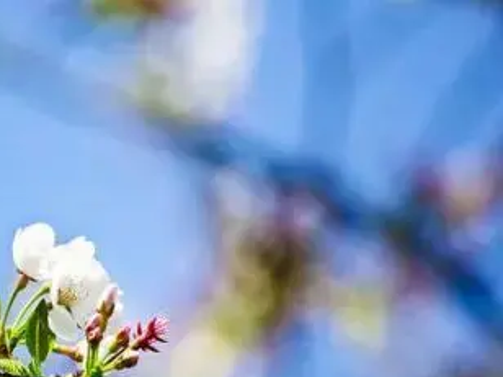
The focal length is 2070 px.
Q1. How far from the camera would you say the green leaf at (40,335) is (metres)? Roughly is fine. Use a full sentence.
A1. From the viewpoint of this photo, the green leaf at (40,335) is 0.66 m away.

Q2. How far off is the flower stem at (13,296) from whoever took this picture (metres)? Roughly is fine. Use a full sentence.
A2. In this image, the depth of the flower stem at (13,296) is roughly 0.68 m.

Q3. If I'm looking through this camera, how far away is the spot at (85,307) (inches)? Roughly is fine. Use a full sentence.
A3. Looking through the camera, the spot at (85,307) is about 26 in away.

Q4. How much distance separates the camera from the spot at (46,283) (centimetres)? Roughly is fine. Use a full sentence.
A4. From the viewpoint of this photo, the spot at (46,283) is 67 cm away.

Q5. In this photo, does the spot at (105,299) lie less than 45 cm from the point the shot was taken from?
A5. nope

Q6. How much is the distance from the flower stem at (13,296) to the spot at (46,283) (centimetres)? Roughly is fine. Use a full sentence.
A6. The segment joining the flower stem at (13,296) and the spot at (46,283) has a length of 1 cm.

